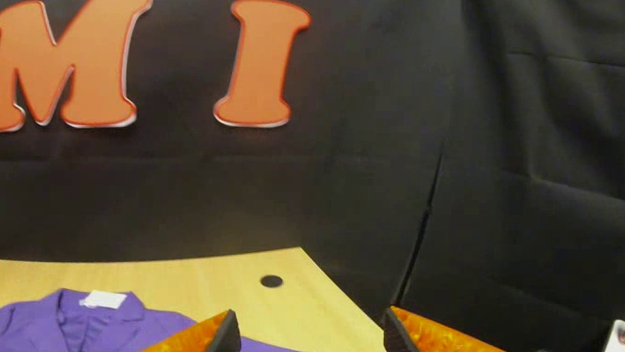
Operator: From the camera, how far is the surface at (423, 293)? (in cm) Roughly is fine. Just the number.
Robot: 93
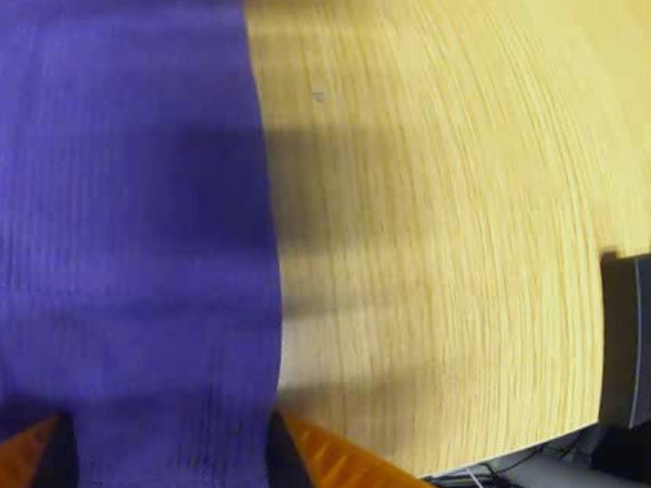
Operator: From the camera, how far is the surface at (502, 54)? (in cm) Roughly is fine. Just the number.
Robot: 19
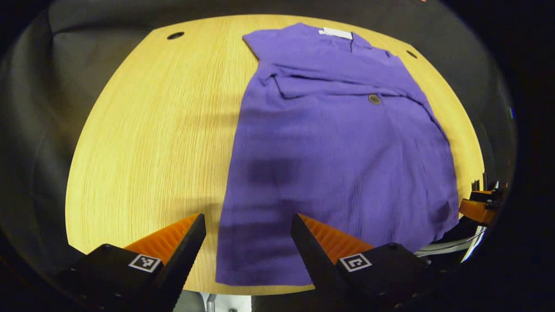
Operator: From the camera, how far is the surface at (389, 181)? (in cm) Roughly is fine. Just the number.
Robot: 23
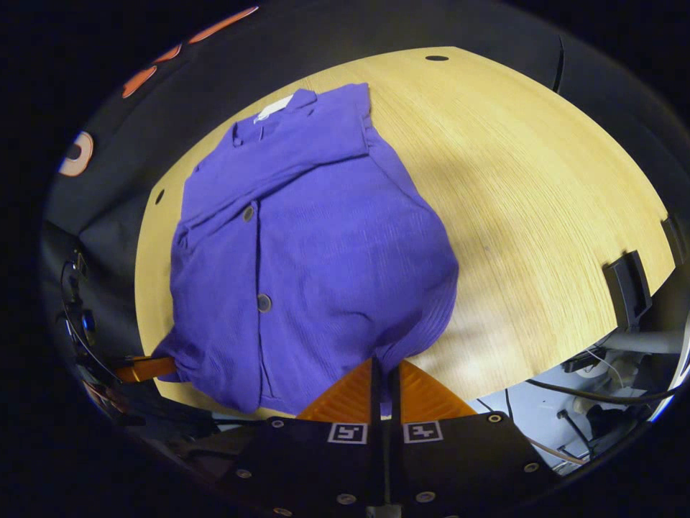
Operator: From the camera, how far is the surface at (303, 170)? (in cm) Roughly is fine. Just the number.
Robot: 26
